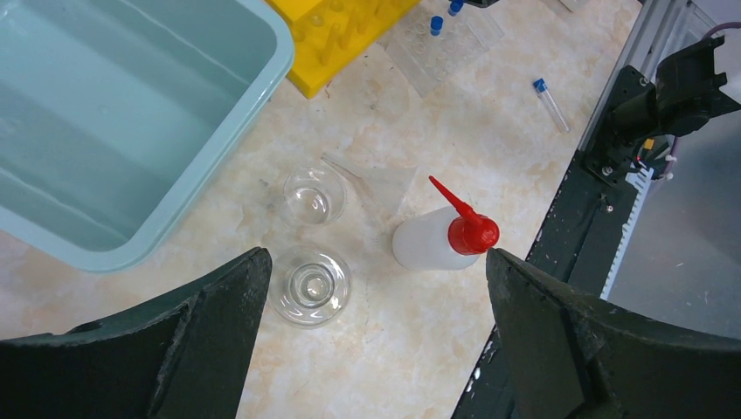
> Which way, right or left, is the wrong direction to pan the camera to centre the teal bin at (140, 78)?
Right.
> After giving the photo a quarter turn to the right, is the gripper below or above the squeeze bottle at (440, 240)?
Above.
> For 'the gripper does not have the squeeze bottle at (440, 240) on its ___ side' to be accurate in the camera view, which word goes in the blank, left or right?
Left.
